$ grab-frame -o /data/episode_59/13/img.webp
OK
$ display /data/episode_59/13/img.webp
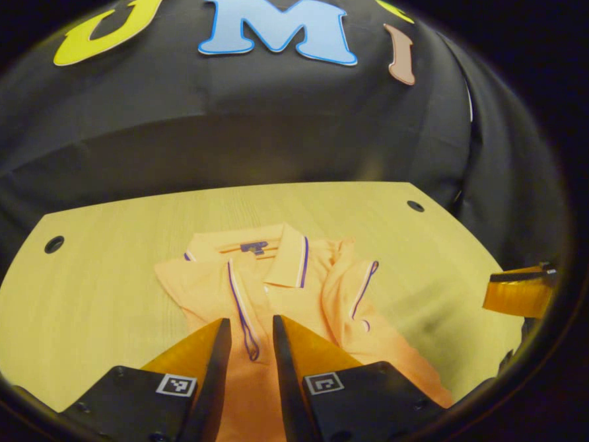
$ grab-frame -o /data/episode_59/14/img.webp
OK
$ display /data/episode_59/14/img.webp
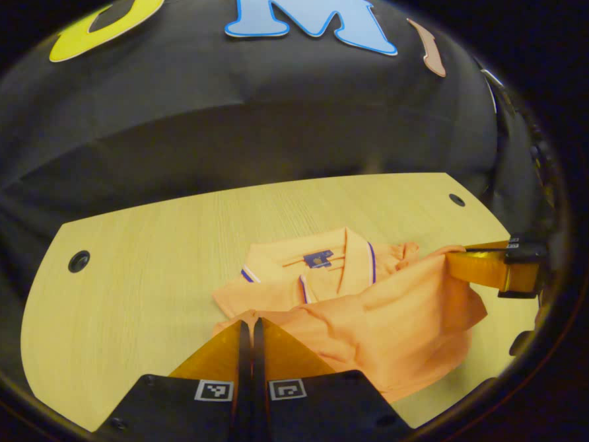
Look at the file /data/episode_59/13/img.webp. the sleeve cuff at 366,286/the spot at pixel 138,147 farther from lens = spot at pixel 138,147
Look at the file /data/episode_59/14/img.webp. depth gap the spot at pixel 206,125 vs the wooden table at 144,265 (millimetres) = 79
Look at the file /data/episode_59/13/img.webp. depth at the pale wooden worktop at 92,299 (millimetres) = 158
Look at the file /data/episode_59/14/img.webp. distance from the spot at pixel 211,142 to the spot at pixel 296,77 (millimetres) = 223
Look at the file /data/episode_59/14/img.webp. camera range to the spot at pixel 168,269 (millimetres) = 245
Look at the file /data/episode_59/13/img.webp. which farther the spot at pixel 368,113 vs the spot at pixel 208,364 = spot at pixel 368,113
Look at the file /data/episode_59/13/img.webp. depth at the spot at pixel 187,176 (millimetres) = 435
